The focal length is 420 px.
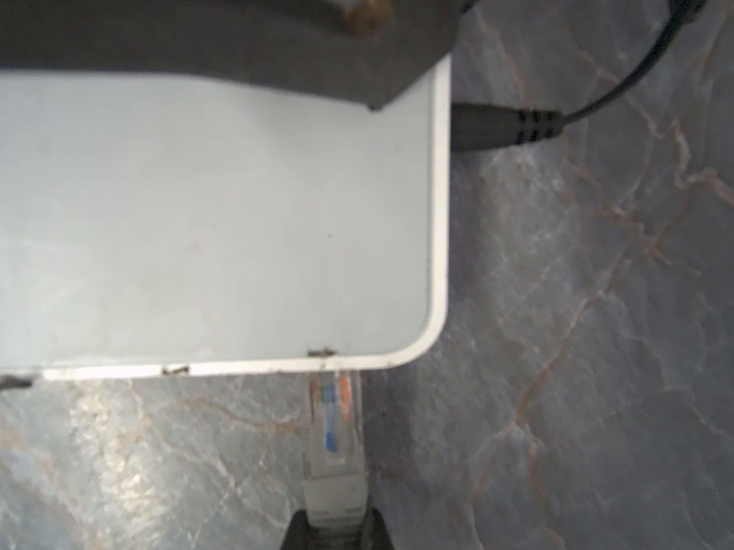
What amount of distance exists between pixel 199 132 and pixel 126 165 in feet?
0.043

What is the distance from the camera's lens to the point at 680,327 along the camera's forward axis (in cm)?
10.6

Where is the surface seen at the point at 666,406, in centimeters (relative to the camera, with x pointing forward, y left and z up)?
(10.7, -7.2, -3.0)

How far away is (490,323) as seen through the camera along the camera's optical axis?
9.9cm

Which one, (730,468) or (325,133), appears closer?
(325,133)

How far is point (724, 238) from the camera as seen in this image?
0.105 m

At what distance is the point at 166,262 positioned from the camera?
0.223 feet

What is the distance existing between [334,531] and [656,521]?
3.35 inches

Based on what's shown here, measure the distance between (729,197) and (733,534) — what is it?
0.081 metres

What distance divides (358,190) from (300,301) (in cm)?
2.0

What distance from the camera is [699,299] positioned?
0.105m

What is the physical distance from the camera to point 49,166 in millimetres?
64

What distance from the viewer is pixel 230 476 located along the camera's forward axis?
0.311 feet

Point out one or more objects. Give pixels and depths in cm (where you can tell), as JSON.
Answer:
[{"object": "clear plug", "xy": [332, 429]}, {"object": "black barrel connector", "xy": [501, 124], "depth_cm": 8.3}, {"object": "switch", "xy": [129, 216], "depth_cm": 6.7}]

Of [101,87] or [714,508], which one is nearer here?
[101,87]

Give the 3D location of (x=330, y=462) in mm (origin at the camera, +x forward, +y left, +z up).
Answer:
(82, 8, -36)

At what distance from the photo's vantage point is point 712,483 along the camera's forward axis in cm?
11.0
